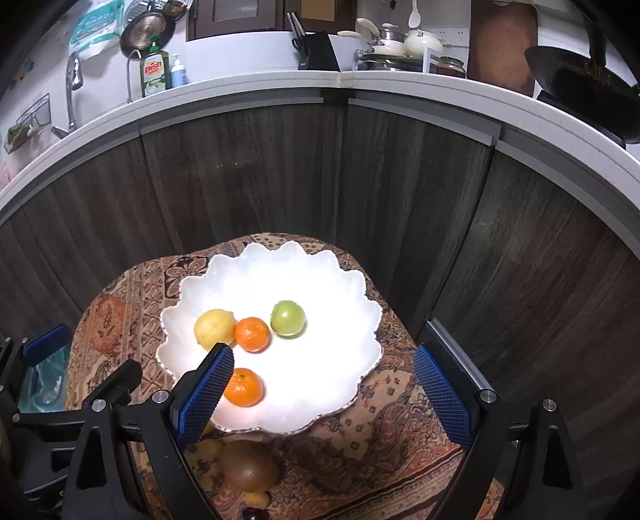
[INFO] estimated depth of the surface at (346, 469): 20.9 centimeters
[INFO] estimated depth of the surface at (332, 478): 20.1 centimeters
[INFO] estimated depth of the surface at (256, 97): 39.0 centimeters
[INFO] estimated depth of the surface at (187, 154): 40.7 centimeters
